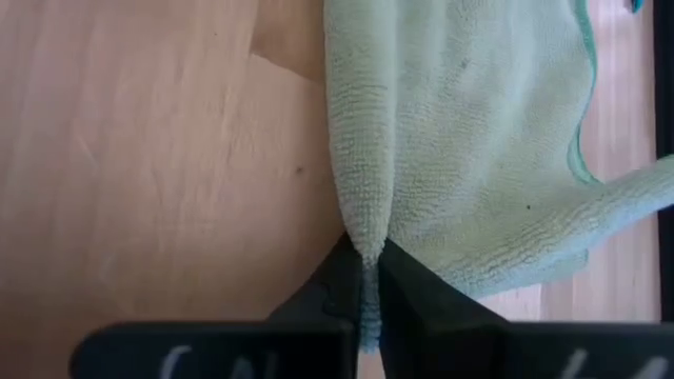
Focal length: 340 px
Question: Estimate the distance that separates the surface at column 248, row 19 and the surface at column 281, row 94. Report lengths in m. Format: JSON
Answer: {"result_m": 0.021}

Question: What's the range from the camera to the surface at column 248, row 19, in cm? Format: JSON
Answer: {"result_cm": 9.0}

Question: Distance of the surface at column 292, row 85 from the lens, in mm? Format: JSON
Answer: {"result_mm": 98}

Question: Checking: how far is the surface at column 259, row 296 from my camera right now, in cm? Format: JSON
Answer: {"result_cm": 9.0}

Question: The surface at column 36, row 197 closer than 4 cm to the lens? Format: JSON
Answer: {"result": false}

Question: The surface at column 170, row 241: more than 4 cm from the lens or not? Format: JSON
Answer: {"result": true}

